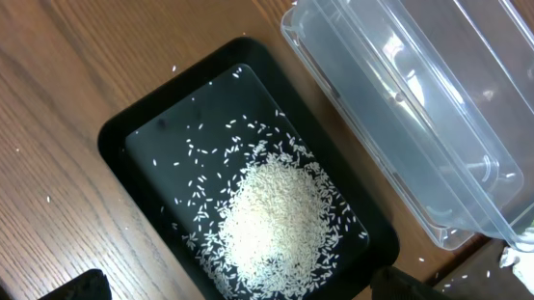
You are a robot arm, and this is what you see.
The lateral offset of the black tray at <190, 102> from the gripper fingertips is 2 in left.
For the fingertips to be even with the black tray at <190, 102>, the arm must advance 10 in.
